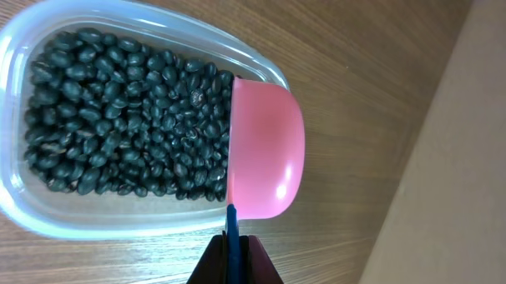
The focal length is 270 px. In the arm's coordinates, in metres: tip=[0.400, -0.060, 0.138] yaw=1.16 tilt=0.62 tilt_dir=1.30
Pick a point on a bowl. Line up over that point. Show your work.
Bowl: at (63, 216)
Spot straight below the gripper: (147, 161)
Error right in the image ≈ -0.050 m
Error up in the image ≈ -0.013 m
Image right, in the arm's axes = (cos(yaw), sin(yaw)) = (cos(1.16), sin(1.16)) = (0.399, 0.917)
Image up, in the arm's axes = (-sin(yaw), cos(yaw)) = (-0.917, 0.399)
Move = error right × image right + error up × image up = -0.050 × (0.399, 0.917) + (-0.013) × (-0.917, 0.399) = (-0.008, -0.051) m
Target = tip + move = (0.400, -0.060) + (-0.008, -0.051) = (0.392, -0.111) m
Distance to move = √((-0.008)² + (-0.051)²) = 0.052 m
Lined up before the move (within 0.02 m)? 0.052 ≥ 0.02, so no
